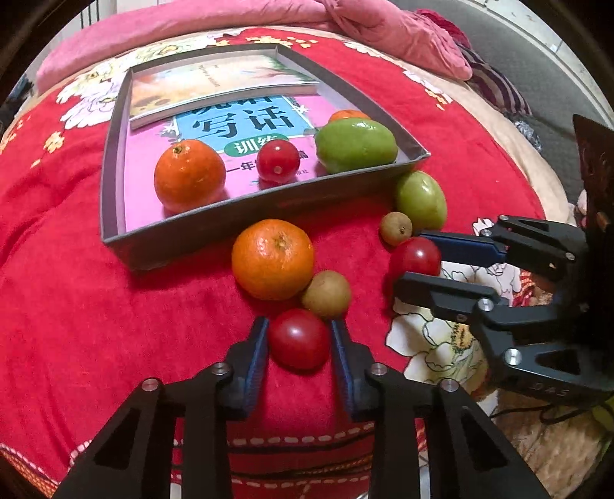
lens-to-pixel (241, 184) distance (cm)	14.1
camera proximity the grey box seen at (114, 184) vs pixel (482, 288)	pixel (482, 288)
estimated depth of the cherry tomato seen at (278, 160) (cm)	12.6
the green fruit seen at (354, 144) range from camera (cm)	12.7
